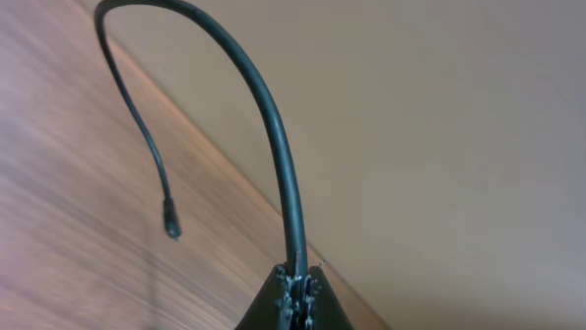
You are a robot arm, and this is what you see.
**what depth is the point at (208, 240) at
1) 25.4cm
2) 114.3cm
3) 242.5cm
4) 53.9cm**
4

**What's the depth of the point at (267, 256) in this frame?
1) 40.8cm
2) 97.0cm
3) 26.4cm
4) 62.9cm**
4

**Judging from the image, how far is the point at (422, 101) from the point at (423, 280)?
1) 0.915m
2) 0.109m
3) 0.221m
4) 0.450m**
4

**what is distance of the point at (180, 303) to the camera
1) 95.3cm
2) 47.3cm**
2

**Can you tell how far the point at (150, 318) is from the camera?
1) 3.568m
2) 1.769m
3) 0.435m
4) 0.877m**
3

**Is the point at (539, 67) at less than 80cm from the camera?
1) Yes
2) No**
1

